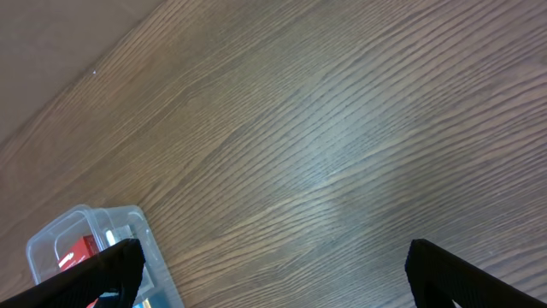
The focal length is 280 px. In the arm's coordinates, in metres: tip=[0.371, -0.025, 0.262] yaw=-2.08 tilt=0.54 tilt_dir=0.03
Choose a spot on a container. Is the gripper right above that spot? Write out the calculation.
Container: pixel (114, 223)
Spot straight below the gripper: (334, 186)
Offset right in the picture ≈ -0.298 m
Offset up in the picture ≈ -0.057 m
Picture right, in the arm's axes = (cos(yaw), sin(yaw)) = (cos(-2.08), sin(-2.08)) = (-0.487, -0.873)
Picture up, in the arm's axes = (-sin(yaw), cos(yaw)) = (0.873, -0.487)
Move = offset right · picture right + offset up · picture up = -0.298 · (-0.487, -0.873) + (-0.057) · (0.873, -0.487) = (0.095, 0.288) m
Goal = tip + move = (0.371, -0.025) + (0.095, 0.288) = (0.466, 0.263) m
Length of the move = √(0.095² + 0.288²) = 0.303 m
Lined up (within 0.02 m)? 0.303 ≥ 0.02, so no
